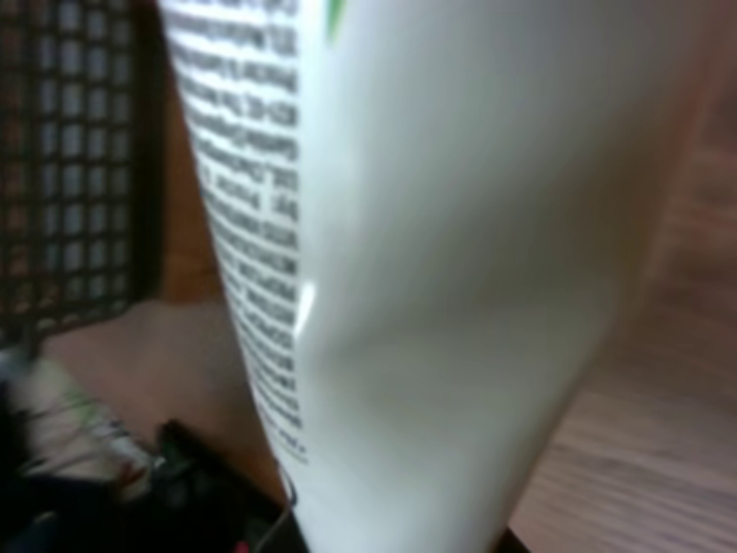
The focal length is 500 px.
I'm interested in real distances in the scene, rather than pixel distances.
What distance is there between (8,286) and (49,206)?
8.0cm

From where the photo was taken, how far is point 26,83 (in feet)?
1.42

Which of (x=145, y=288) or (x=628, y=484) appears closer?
(x=628, y=484)

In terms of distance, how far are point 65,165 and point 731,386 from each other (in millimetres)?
545

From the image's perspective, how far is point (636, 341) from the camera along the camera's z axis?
267 millimetres

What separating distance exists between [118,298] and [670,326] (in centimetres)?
52.2

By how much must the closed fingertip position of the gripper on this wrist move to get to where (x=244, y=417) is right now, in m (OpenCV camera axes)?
(-0.129, 0.108, 0.416)

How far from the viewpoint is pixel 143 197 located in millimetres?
548

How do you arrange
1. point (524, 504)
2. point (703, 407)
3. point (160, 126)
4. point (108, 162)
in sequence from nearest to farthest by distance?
1. point (703, 407)
2. point (524, 504)
3. point (108, 162)
4. point (160, 126)

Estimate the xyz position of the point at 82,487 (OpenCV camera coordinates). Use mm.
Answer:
(-242, 179, 430)

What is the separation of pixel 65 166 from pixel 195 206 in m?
0.12

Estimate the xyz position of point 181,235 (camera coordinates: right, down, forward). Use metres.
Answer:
(-0.204, -0.045, 0.555)

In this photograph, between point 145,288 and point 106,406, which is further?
point 106,406

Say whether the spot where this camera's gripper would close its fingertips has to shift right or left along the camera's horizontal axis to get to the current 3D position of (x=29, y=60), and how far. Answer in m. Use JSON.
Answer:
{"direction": "left", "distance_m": 0.290}

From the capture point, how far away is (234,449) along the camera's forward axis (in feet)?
1.73

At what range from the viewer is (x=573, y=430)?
295 millimetres

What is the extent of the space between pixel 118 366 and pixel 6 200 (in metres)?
0.31

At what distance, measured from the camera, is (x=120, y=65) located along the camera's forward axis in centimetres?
49.1

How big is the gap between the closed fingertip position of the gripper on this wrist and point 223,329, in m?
0.45

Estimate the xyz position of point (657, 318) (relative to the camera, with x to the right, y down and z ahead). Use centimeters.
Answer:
(15.6, 2.3, 26.0)

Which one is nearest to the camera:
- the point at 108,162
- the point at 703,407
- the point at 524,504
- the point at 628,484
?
the point at 703,407

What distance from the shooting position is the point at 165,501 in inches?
17.93

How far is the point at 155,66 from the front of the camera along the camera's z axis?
0.53 m

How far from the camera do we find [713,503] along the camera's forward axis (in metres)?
0.25

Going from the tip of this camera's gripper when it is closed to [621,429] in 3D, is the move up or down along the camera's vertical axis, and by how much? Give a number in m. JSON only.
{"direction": "down", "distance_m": 0.053}

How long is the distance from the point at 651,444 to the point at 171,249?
19.84 inches

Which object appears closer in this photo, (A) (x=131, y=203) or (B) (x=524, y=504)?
(B) (x=524, y=504)
